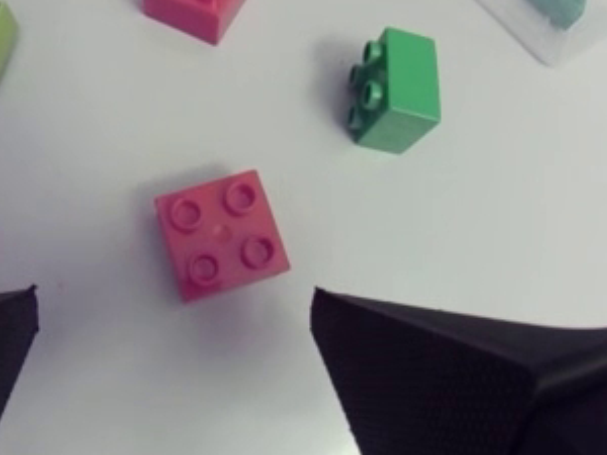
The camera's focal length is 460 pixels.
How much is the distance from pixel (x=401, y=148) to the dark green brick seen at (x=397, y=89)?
2.9 cm.
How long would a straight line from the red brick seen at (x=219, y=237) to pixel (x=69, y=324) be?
5.6 cm.
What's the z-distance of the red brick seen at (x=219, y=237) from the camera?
12.8 cm.
